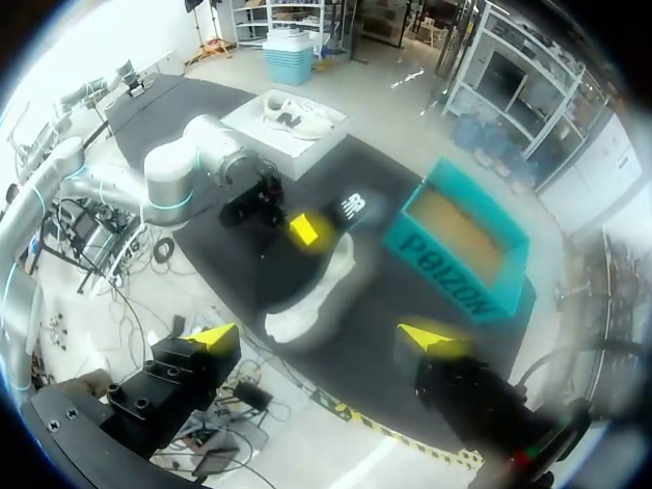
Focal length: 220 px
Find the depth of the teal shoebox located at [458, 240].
About 607 millimeters.
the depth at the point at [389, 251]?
About 588 millimeters.
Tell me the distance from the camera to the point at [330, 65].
About 2540 millimeters.
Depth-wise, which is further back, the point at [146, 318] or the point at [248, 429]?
The point at [146, 318].
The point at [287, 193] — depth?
About 641 millimeters.
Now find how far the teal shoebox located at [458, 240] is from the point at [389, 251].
About 248 millimeters.
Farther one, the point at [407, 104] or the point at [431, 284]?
The point at [407, 104].
